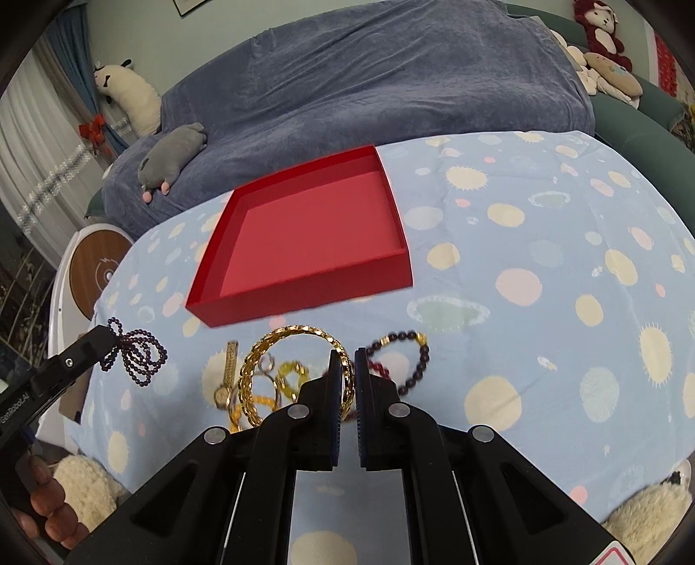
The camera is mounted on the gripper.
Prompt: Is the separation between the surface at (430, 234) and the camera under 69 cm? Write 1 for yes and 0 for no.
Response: 1

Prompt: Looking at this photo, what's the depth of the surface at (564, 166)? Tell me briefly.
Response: Around 29.7 cm.

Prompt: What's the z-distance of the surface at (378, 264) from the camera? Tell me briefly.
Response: Roughly 22.4 cm from the viewpoint.

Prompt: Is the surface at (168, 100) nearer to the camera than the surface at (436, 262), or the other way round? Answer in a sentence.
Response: The surface at (436, 262) is closer to the camera.

